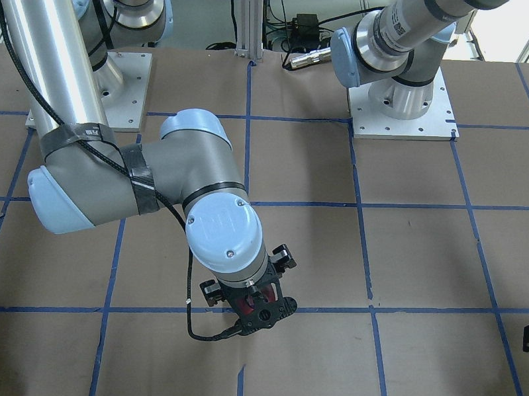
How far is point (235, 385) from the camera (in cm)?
78.5
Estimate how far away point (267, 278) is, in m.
0.603
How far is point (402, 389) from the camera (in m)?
0.796
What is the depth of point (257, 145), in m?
1.046
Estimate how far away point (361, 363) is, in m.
0.813
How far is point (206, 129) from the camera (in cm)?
52.3
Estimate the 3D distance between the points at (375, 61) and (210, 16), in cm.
172.2
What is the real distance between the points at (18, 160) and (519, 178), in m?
1.102
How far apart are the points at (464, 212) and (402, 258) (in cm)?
19.1
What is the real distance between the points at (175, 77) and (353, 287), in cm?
69.6
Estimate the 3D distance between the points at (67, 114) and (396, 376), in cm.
64.9
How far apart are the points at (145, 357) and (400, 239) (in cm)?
54.3
